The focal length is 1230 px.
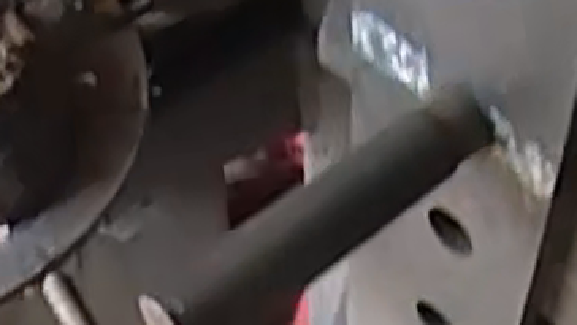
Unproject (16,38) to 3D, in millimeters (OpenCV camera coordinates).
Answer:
(-116, -53, 535)

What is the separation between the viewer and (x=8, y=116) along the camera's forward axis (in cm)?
51.8

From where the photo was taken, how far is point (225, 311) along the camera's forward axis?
464mm

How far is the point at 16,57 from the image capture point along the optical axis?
0.52m

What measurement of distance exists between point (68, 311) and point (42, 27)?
1.559 ft

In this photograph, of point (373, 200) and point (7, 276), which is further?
point (7, 276)

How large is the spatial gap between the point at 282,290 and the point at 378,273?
26.7 cm

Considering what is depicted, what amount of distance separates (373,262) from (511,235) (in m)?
0.19

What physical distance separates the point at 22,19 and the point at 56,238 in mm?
103

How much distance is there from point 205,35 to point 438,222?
8.95 inches

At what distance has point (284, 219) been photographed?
18.70 inches

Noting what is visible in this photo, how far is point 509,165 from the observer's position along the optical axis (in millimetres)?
512

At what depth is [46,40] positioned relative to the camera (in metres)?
0.53

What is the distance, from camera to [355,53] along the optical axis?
1.838 feet

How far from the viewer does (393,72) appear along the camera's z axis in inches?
21.56

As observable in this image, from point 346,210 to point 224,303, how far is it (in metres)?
0.06

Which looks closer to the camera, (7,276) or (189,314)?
(189,314)

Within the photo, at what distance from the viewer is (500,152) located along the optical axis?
0.51 metres

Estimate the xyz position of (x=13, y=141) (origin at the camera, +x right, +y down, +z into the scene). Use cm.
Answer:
(-11.5, -0.9, 52.8)

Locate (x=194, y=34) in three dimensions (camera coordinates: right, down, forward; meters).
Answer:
(-0.057, -0.079, 0.754)
